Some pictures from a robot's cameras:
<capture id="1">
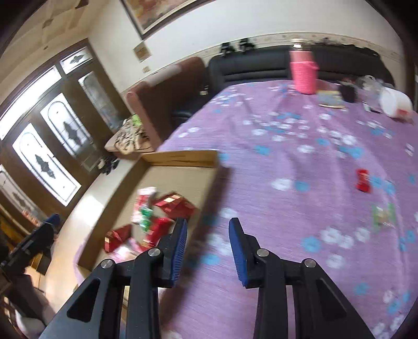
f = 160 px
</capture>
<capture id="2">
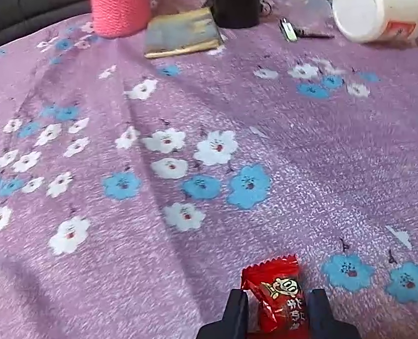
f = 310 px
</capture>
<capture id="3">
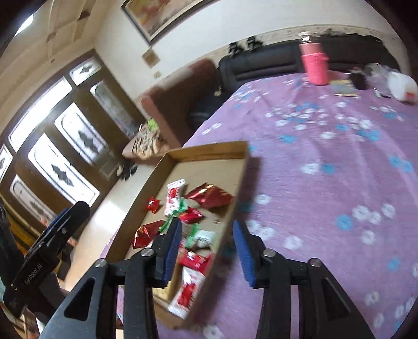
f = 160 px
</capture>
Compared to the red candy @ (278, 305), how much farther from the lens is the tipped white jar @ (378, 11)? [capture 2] 161 mm
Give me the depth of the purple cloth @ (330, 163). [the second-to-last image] 183 mm
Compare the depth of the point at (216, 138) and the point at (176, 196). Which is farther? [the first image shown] The point at (216, 138)
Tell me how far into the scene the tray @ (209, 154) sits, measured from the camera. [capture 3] 334 mm
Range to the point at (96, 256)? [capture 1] 246 mm
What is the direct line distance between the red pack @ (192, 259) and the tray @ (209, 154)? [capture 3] 215 mm
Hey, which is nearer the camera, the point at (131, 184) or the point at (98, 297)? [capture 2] The point at (98, 297)
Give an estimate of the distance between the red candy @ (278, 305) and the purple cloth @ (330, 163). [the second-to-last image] 104 mm
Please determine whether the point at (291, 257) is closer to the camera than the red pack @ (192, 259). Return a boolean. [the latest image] True
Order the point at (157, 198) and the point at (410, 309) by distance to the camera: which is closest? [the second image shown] The point at (410, 309)
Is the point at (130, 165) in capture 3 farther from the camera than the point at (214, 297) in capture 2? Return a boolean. True
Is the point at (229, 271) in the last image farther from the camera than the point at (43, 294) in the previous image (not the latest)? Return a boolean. True
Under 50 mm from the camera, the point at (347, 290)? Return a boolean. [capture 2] False
